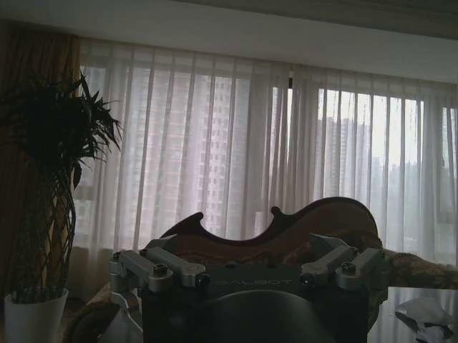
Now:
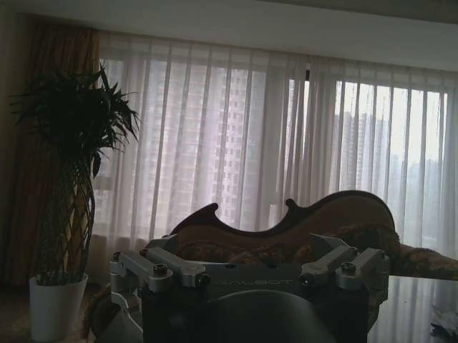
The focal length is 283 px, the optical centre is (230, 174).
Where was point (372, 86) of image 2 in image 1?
[353, 94]
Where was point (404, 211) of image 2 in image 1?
[386, 216]
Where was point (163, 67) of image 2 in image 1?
[146, 74]
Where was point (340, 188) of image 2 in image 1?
[325, 194]
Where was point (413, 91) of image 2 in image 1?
[391, 99]
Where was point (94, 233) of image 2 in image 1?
[75, 245]
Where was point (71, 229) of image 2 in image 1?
[51, 242]
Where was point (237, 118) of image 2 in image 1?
[222, 124]
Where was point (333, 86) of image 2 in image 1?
[316, 94]
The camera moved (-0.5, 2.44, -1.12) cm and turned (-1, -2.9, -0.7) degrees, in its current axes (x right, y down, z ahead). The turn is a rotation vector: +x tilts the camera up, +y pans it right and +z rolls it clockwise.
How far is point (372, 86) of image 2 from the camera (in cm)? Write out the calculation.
Same point in image 1: (353, 94)
Lens distortion: small
Corrected for the turn = (353, 94) rotated by (1, 2.9, 0.7) degrees = (372, 88)
Shift in y = 88 - 86 = 2 px, too small to triangulate
Estimated depth ≈ 279.1 cm
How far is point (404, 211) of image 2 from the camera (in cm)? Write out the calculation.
Same point in image 1: (386, 216)
Lens distortion: small
Corrected for the turn = (386, 216) rotated by (1, 2.9, 0.7) degrees = (404, 214)
Shift in y = 214 - 211 = 3 px, too small to triangulate
Estimated depth ≈ 273.5 cm
